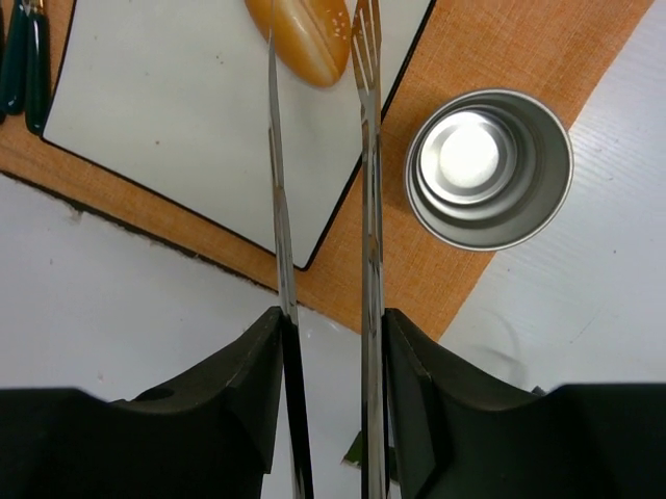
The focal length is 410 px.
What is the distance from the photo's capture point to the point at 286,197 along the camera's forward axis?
279mm

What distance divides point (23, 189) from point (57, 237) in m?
0.044

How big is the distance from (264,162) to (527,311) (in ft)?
0.701

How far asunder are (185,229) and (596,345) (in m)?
0.313

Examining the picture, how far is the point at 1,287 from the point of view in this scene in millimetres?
354

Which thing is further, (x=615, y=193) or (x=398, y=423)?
(x=615, y=193)

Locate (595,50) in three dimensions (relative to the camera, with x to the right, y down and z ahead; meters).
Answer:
(0.147, -0.118, 0.233)

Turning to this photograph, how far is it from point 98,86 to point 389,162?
0.206m

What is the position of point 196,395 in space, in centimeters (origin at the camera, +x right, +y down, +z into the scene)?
(-2.5, 2.4, 7.0)

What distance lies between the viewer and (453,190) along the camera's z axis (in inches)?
10.56

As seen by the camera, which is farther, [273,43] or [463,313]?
[463,313]

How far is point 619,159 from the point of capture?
25.5 cm

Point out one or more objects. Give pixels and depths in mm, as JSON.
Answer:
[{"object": "bread", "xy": [301, 42], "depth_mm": 220}, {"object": "metal cup", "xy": [490, 165], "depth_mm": 261}, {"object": "white square plate", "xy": [156, 94], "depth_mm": 274}]

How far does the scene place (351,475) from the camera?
365 millimetres

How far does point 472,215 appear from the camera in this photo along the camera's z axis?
0.831ft

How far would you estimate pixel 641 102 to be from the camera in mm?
244

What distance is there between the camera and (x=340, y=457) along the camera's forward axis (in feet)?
1.183

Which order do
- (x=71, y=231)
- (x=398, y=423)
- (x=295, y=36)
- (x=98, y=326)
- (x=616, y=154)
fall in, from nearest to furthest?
(x=398, y=423) → (x=295, y=36) → (x=616, y=154) → (x=71, y=231) → (x=98, y=326)
